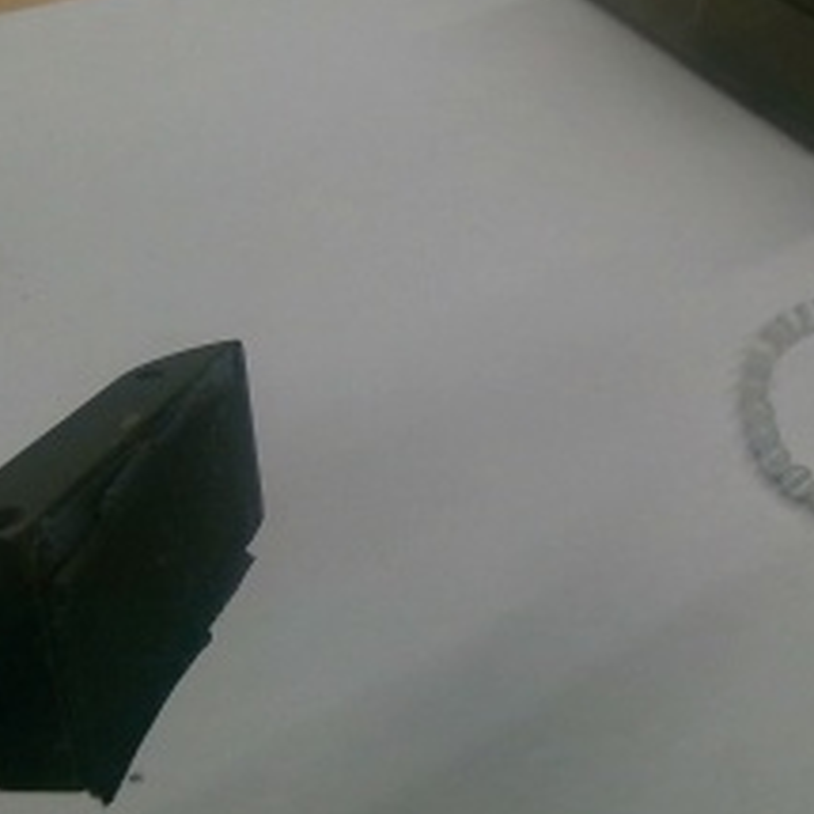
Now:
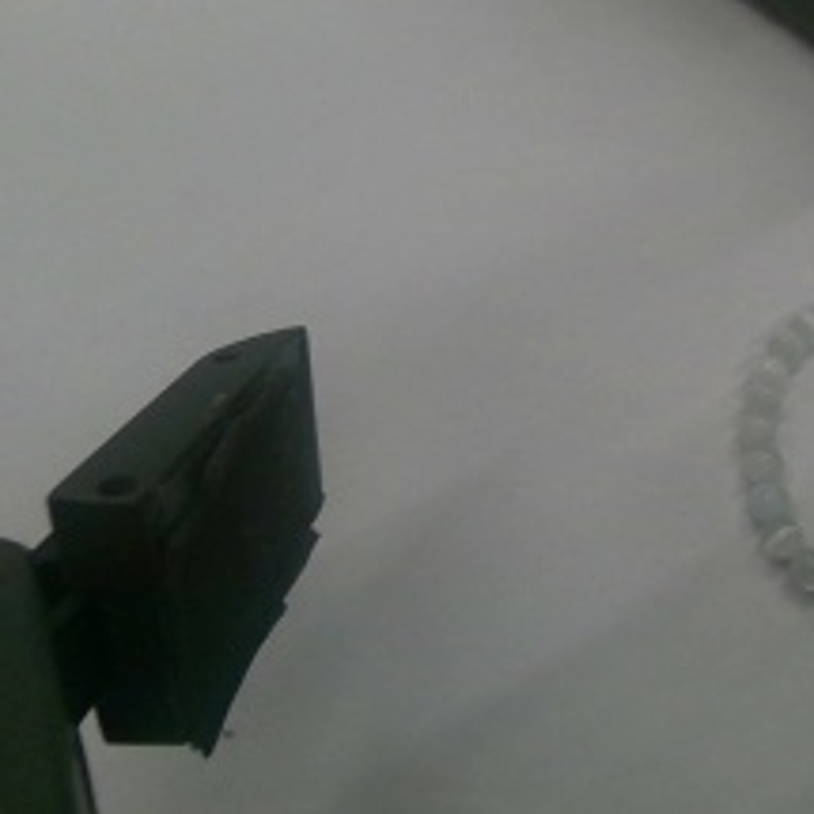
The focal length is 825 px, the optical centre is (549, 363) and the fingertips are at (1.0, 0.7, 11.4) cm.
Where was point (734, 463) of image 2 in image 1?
[734, 416]
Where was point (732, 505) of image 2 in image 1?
[738, 441]
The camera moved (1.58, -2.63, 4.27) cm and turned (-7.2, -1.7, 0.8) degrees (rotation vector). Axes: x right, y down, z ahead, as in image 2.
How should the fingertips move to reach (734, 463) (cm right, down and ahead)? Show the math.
In image 1: (734, 416)
Lens distortion: small
Corrected for the turn = (734, 416) rotated by (7.2, 1.7, -0.8) degrees = (760, 309)
Disparity in y = 309 - 463 = -154 px
Pixels from centre = 309 - 363 = -54 px
Depth = (focal length * move down - pixels from centre * move ahead) / disparity = (825 * (-2.63) - (-54) * 4.27) / (-154) = (-2169.75 - (-230.58)) / (-154) = -1939.17 / (-154) = 12.6 cm
Right of the camera = (x - centre x) * depth / focal length = (734 - 549) * 12.6 / 825 = 2.8 cm
Down from the camera = (y - centre y) * depth / focal length = (463 - 363) * 12.6 / 825 = 1.5 cm
Offset = (right, down, depth) - fingertips = (2.8, 1.5, 12.6) - (1.0, 0.7, 11.4) = (1.8, 0.8, 1.2) cm
Is that point where the fingertips would close? maybe
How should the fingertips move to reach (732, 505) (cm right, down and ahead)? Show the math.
In image 1: (738, 441)
Lens distortion: small
Corrected for the turn = (738, 441) rotated by (7.2, 1.7, -0.8) degrees = (764, 334)
Disparity in y = 334 - 505 = -171 px
Pixels from centre = 334 - 363 = -29 px
Depth = (focal length * move down - pixels from centre * move ahead) / disparity = (825 * (-2.63) - (-29) * 4.27) / (-171) = (-2169.75 - (-123.83)) / (-171) = -2045.92 / (-171) = 12.0 cm
Right of the camera = (x - centre x) * depth / focal length = (732 - 549) * 12.0 / 825 = 2.7 cm
Down from the camera = (y - centre y) * depth / focal length = (505 - 363) * 12.0 / 825 = 2.1 cm
Offset = (right, down, depth) - fingertips = (2.7, 2.1, 12.0) - (1.0, 0.7, 11.4) = (1.7, 1.4, 0.6) cm
Is that point where the fingertips would close? maybe
